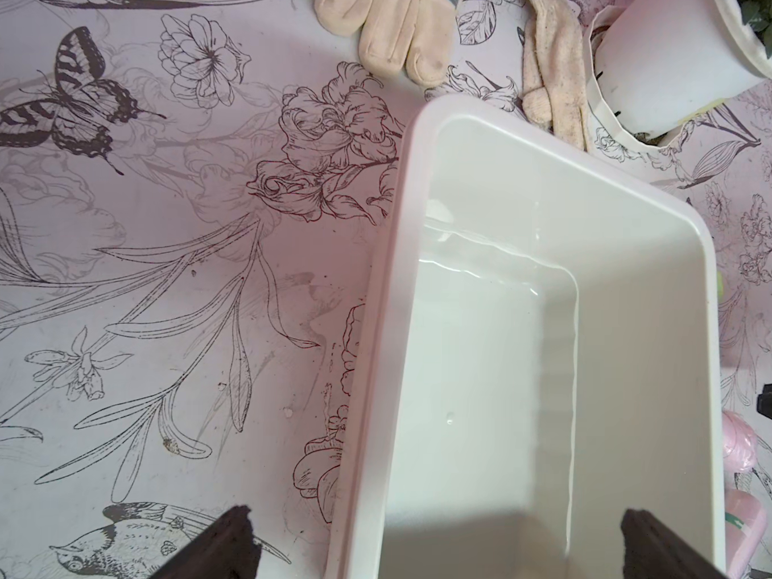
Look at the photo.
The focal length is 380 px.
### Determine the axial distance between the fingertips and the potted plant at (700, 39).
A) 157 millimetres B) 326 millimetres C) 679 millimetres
B) 326 millimetres

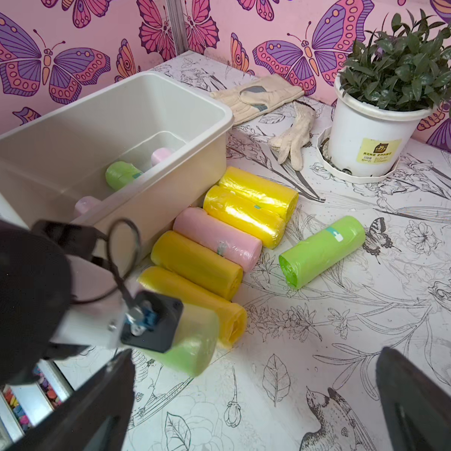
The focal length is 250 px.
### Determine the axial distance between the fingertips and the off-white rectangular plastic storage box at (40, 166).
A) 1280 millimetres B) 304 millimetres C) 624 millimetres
B) 304 millimetres

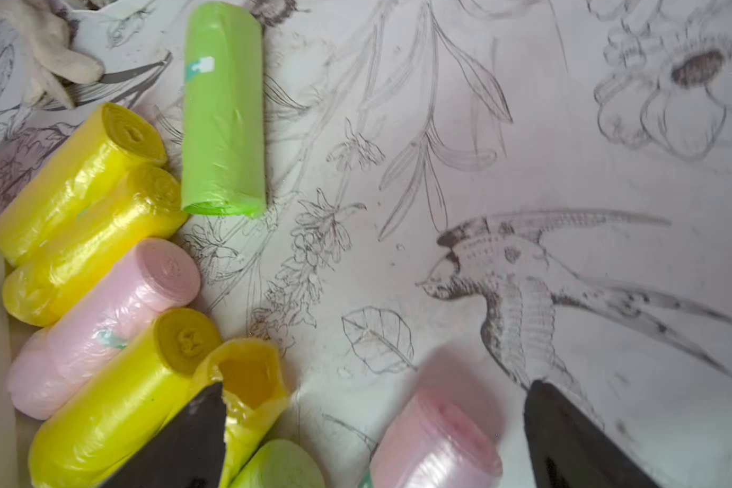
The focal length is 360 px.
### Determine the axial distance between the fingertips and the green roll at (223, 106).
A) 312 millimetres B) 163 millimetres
B) 163 millimetres

